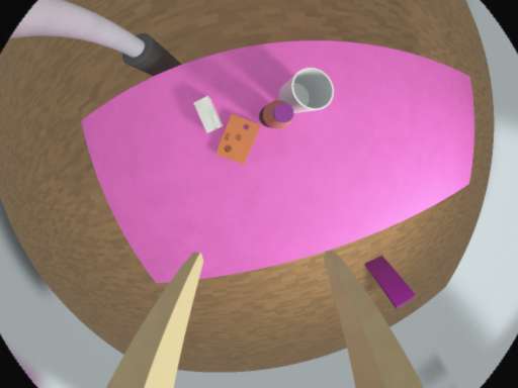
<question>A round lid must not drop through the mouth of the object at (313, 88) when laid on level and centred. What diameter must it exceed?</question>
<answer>about 7 cm</answer>
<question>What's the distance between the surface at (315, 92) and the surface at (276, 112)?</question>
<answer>about 15 cm</answer>
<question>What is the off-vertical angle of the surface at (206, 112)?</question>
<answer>about 89 deg</answer>
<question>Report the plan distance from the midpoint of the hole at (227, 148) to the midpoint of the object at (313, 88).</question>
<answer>about 19 cm</answer>
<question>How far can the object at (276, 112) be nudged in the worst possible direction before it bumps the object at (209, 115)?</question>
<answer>about 8 cm</answer>
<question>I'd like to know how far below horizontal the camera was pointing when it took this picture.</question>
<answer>about 68 deg</answer>
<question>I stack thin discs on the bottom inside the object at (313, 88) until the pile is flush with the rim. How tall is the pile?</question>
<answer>about 12 cm</answer>
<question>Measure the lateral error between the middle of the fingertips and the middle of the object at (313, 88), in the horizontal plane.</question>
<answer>about 19 cm</answer>
